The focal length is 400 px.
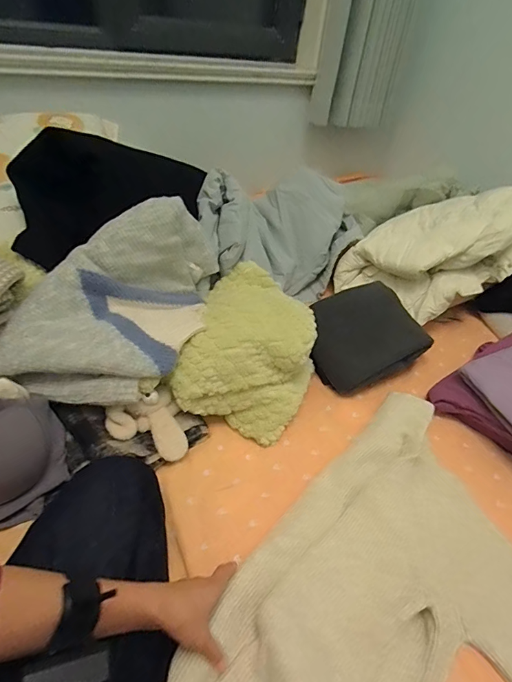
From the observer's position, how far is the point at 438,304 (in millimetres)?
885

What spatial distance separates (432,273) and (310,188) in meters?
0.370

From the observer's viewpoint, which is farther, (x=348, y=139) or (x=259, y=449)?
(x=348, y=139)

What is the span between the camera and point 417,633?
0.492 metres

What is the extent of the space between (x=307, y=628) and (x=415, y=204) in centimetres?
100.0

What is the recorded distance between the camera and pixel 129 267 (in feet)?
2.334

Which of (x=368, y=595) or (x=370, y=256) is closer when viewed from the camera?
(x=368, y=595)

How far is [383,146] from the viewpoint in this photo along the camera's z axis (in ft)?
4.622

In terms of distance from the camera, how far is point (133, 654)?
0.412 m

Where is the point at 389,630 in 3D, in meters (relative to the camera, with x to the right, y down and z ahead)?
(0.167, 0.360, 0.492)

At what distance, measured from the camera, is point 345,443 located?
730 mm

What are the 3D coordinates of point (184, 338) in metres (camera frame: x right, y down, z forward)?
(-0.120, -0.004, 0.666)

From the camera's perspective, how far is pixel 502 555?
585 mm

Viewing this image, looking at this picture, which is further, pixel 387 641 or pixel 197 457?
pixel 197 457

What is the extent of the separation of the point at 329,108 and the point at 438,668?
136.8cm

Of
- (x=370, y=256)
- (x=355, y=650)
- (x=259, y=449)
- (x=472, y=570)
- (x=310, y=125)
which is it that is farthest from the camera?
(x=310, y=125)

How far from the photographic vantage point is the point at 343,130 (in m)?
1.313

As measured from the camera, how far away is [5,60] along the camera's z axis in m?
0.886

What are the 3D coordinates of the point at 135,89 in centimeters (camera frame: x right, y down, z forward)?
(-33.7, -70.1, 110.1)

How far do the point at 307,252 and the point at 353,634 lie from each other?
30.52 inches

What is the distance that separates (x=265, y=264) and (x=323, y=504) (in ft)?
1.995

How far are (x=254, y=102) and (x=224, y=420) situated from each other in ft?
3.440

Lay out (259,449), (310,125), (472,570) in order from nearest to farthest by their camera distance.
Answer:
(472,570) < (259,449) < (310,125)
